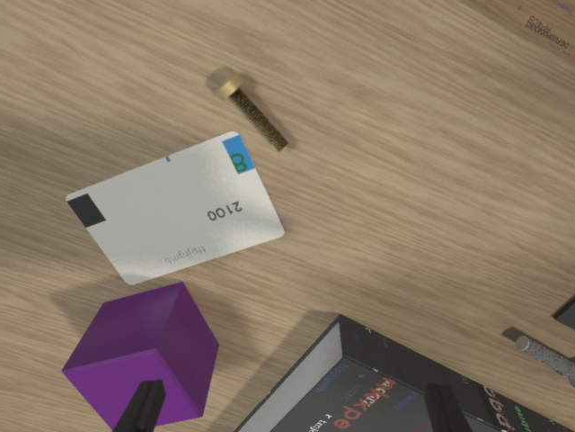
[INFO] the card @ (x=179, y=210)/the bolt @ (x=251, y=111) farther from lens: the card
[INFO] the cube @ (x=145, y=351)/pixel (x=59, y=364) farther from lens: pixel (x=59, y=364)
[INFO] pixel (x=77, y=328)/pixel (x=216, y=67) farther from lens: pixel (x=77, y=328)
[INFO] pixel (x=69, y=9)/pixel (x=530, y=283) farther from lens: pixel (x=530, y=283)
[INFO] pixel (x=99, y=114)/pixel (x=185, y=284) farther from lens: pixel (x=185, y=284)
